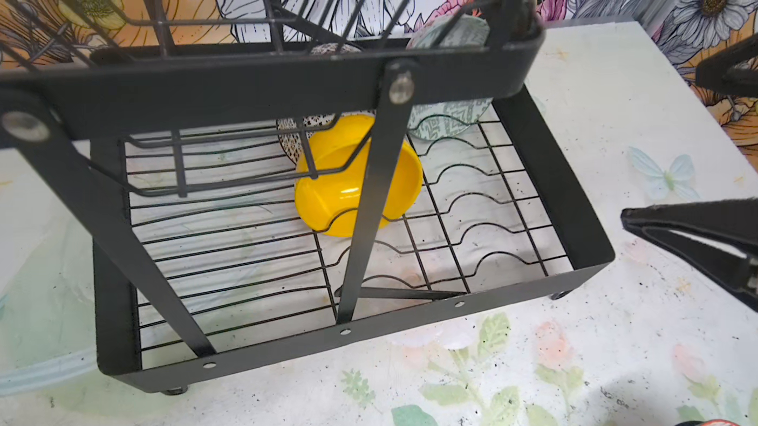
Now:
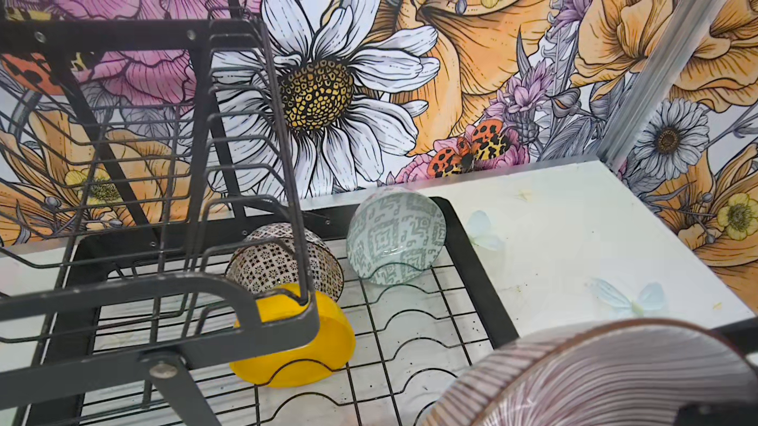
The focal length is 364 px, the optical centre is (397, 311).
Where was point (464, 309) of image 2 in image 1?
[513, 166]
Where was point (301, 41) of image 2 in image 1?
out of view
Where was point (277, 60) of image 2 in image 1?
out of view
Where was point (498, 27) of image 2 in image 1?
out of view
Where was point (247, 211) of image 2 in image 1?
[287, 35]
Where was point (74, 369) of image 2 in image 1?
[320, 66]
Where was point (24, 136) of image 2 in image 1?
out of view
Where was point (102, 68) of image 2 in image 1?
out of view
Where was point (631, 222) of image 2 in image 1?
[666, 92]
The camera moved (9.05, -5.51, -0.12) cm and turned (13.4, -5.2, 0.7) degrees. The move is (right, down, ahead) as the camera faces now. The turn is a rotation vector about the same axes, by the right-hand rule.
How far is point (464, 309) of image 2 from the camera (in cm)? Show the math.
In image 1: (513, 166)
Lens distortion: small, but non-square pixels can throw off triangulation
Depth by eye ≈ 45.1 cm
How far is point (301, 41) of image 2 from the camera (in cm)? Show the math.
In image 1: out of view, so can't triangulate
Depth by eye ≈ 40.9 cm
